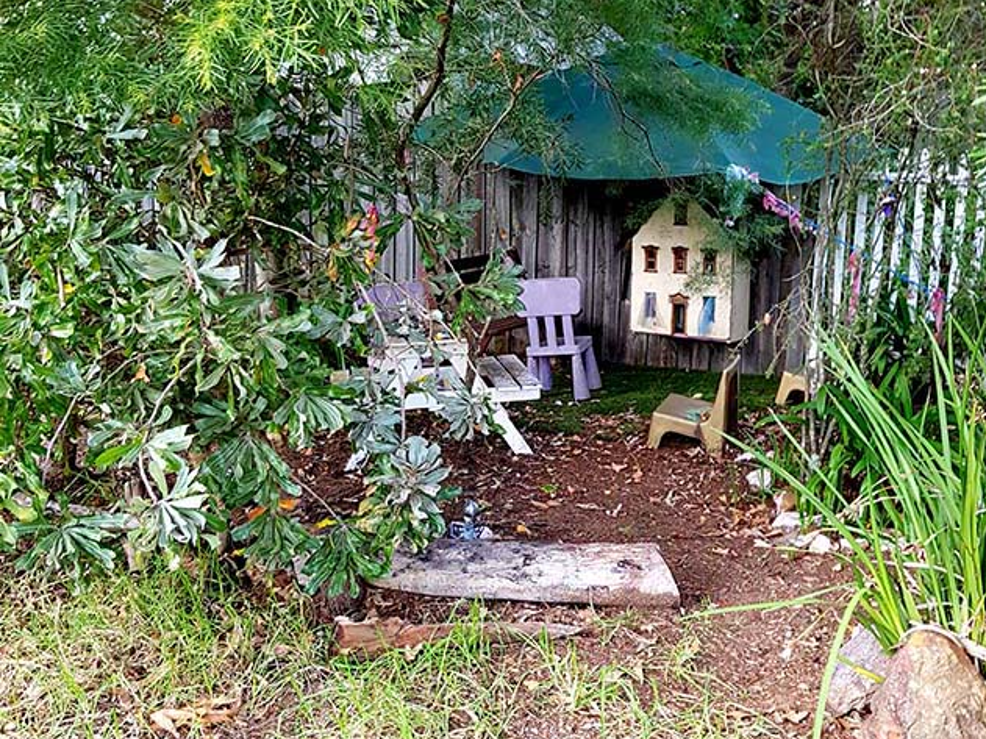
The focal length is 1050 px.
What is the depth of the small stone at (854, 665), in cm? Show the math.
Endpoints: (864, 627), (835, 716)
Actual size: about 21.3 cm
Size in pixels = sqrt((864 - 835)^2 + (716 - 627)^2) = 94 px
Depth = focal length * actual size / size in pixels = 1050 * 21.3 / 94 = 237.9 cm
